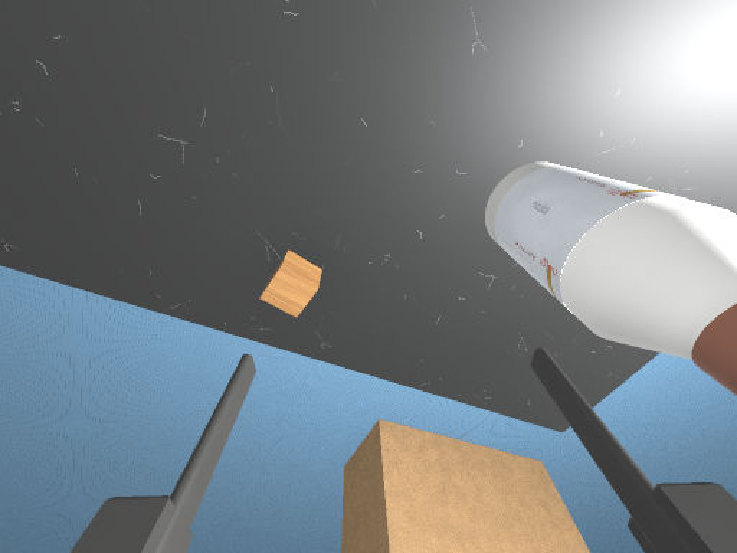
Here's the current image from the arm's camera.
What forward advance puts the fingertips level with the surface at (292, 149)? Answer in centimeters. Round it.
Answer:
It's 9 centimeters.
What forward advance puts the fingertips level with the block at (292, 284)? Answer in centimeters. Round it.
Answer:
It's 7 centimeters.
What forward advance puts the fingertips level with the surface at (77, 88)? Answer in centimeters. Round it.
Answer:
It's 9 centimeters.
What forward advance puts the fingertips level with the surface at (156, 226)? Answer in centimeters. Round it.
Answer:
It's 9 centimeters.
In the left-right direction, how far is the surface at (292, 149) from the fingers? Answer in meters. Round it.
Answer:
About 0.05 meters left.
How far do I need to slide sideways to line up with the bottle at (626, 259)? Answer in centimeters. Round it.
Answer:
7 centimeters right, roughly.
